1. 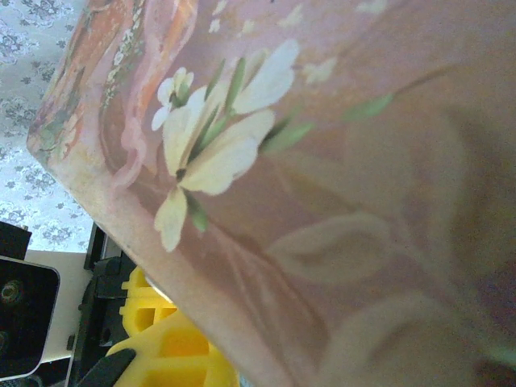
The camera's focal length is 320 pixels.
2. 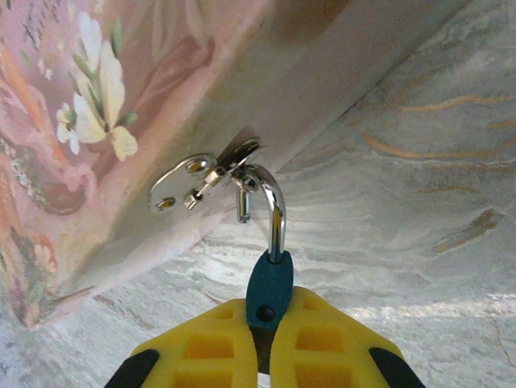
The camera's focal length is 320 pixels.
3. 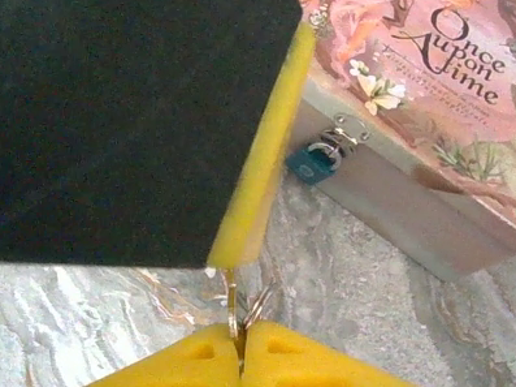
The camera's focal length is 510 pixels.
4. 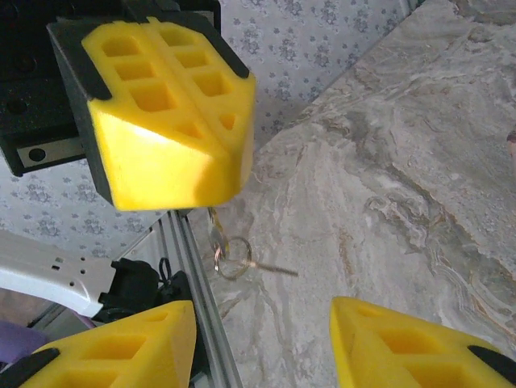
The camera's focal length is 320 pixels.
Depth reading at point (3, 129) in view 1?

I'd estimate 0.521 meters.

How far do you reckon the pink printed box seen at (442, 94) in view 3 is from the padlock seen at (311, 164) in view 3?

My estimate is 0.087 meters.

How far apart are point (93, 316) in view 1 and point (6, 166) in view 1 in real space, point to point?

About 0.528 meters, straight-line.

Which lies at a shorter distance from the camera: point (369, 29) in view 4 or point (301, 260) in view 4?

Point (301, 260) in view 4 sits closer.

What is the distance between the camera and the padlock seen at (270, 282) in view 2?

It's 0.082 meters away.

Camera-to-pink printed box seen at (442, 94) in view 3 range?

The pink printed box seen at (442, 94) in view 3 sits about 0.296 meters away.

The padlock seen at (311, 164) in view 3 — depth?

The depth is 0.315 meters.

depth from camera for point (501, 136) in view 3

0.295 meters from the camera.

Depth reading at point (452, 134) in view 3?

0.285 meters, roughly.

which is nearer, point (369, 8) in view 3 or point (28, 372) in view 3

Going with point (28, 372) in view 3.

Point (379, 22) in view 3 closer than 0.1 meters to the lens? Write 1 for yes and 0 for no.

0

